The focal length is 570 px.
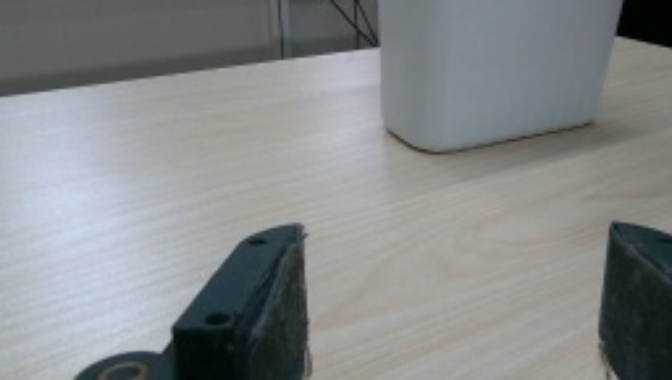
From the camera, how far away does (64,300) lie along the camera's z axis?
0.726 feet

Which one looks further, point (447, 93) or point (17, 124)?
point (17, 124)

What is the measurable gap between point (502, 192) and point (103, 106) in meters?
0.286

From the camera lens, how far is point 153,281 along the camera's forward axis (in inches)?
9.03

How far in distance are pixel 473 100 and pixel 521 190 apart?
0.201 ft

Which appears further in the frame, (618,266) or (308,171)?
(308,171)

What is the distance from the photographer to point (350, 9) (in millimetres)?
1758

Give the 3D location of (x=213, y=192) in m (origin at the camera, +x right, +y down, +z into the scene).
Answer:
(-0.060, 0.002, 0.298)

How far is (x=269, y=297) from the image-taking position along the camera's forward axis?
0.084m

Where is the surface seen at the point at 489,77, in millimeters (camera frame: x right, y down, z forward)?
(87, -64, 316)

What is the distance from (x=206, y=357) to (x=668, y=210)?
26.7cm

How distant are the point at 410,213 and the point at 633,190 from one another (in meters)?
0.124

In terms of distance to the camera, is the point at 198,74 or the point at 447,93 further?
the point at 198,74

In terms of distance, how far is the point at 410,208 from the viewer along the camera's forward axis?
0.907ft

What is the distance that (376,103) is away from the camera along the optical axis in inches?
16.53

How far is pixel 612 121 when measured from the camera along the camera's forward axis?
37.9 centimetres

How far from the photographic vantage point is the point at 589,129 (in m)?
0.366
